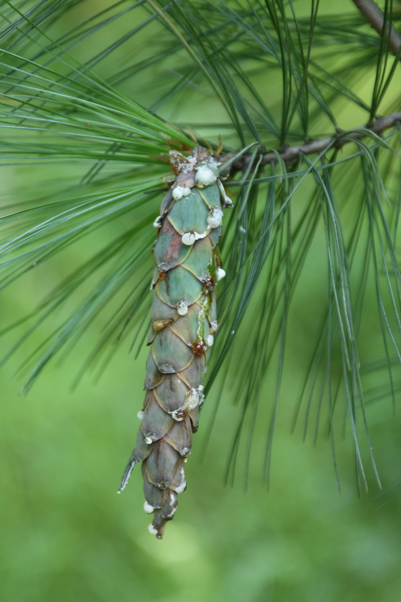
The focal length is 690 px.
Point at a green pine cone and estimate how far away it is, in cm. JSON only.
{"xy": [180, 330], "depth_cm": 24.0}
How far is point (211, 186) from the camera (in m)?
0.248
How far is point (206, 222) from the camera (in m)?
0.244
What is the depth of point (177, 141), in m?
0.267
